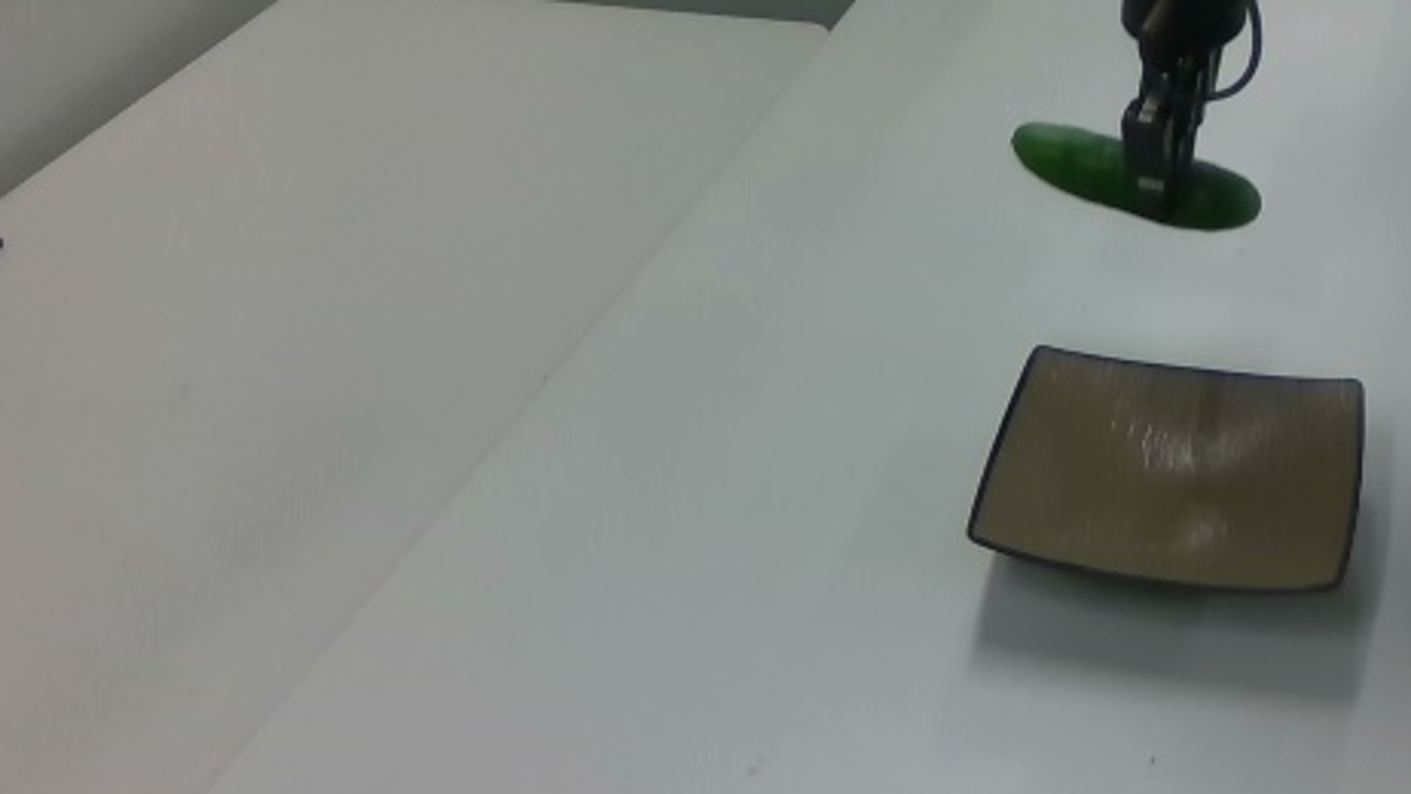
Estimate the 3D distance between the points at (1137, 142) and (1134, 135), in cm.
0.7
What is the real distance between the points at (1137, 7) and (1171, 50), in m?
0.032
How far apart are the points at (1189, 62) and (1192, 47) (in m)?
0.031
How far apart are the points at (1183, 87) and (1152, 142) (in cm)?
4.2
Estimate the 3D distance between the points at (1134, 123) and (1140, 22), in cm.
5.9
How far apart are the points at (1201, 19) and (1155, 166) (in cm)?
10.1
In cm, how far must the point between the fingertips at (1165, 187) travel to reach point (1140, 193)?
3.8
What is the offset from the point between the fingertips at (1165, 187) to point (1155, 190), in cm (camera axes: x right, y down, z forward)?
-1.3, 0.7, -3.7
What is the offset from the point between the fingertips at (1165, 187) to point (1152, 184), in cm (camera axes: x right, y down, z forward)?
-1.5, 0.3, -3.9
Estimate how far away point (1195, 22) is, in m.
1.098
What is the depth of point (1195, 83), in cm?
114.2
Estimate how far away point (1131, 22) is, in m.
1.122
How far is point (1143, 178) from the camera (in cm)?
119.0
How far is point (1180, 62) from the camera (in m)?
1.125
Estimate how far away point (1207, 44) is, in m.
1.109
